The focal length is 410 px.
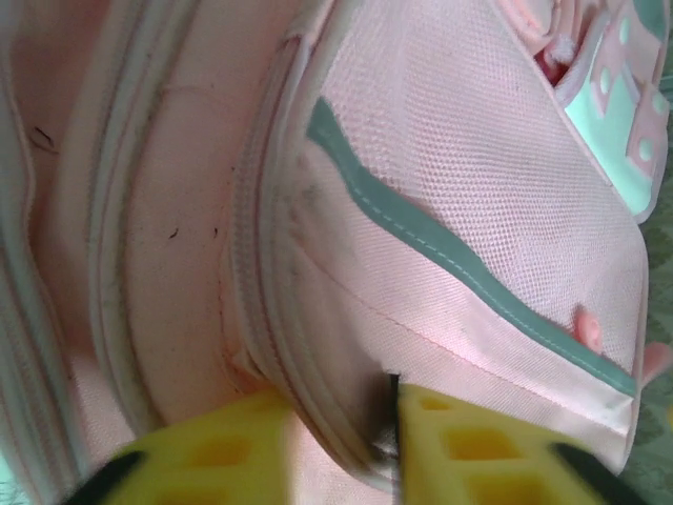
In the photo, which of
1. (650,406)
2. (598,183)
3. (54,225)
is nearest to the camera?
(54,225)

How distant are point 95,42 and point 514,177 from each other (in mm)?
134

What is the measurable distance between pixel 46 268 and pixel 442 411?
8.7cm

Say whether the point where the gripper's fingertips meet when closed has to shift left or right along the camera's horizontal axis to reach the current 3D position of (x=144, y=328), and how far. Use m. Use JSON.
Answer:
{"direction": "left", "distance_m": 0.046}

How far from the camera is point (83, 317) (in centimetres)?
9.0

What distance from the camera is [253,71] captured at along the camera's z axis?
96mm

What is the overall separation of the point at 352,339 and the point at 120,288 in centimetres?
5.3

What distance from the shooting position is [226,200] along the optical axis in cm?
9.4

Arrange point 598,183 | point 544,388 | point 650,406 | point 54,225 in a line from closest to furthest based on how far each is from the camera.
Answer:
point 54,225
point 544,388
point 598,183
point 650,406

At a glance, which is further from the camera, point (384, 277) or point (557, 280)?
point (557, 280)

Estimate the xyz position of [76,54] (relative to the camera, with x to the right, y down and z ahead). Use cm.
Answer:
(-5.7, -4.3, 8.8)

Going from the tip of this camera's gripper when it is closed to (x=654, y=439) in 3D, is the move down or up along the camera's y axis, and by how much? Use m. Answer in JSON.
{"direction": "down", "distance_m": 0.249}

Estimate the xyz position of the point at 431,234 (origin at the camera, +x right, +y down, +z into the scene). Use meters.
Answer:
(0.026, -0.005, 0.116)

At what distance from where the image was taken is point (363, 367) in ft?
0.303

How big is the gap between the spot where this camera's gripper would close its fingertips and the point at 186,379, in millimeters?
38

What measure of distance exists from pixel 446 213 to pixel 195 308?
0.249ft

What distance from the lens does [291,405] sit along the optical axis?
0.266 ft

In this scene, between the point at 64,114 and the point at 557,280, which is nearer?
the point at 64,114

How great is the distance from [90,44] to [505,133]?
0.425 feet

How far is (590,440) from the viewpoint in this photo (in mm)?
172

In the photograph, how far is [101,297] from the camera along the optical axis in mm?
89

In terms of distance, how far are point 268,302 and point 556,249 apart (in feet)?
0.437

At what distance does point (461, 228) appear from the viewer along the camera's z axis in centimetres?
12.8

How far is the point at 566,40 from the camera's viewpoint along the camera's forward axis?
0.182 metres

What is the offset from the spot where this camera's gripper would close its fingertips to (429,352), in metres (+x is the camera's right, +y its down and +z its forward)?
(0.023, -0.007, 0.020)

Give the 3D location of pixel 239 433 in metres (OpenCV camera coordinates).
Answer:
(-0.017, 0.031, 0.069)

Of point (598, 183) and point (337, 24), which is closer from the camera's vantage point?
point (337, 24)
